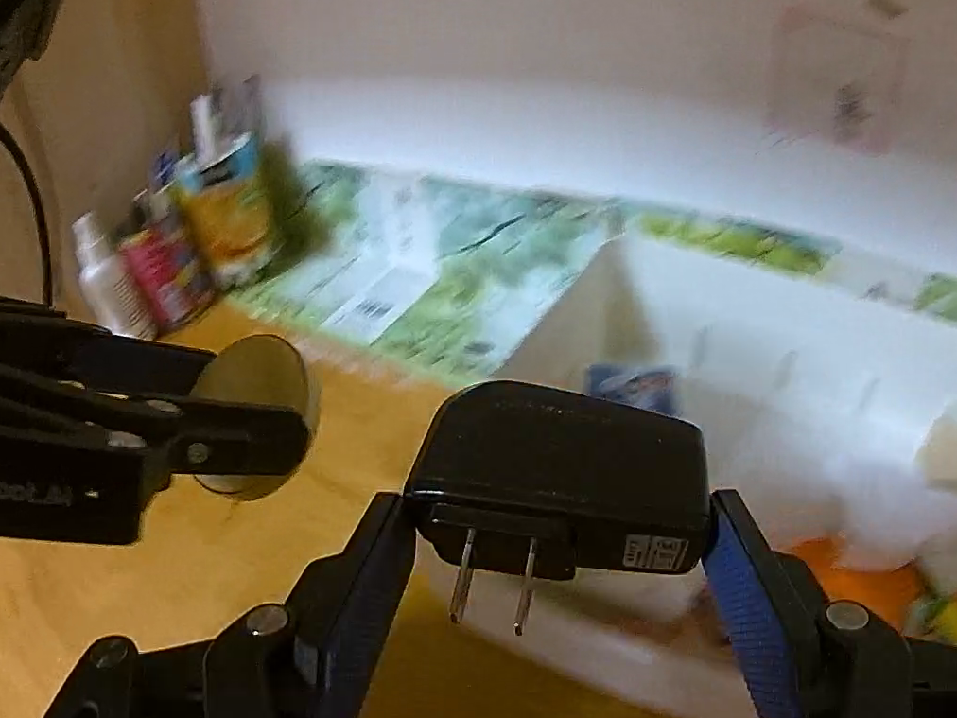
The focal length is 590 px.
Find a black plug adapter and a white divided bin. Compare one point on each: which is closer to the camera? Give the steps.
Black plug adapter: pixel (537, 482), depth ≈ 10.5 cm
White divided bin: pixel (794, 371), depth ≈ 36.1 cm
Comparison: 10.5 < 36.1
Answer: black plug adapter
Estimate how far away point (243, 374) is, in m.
0.161
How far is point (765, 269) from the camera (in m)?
0.333
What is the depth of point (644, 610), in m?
0.228
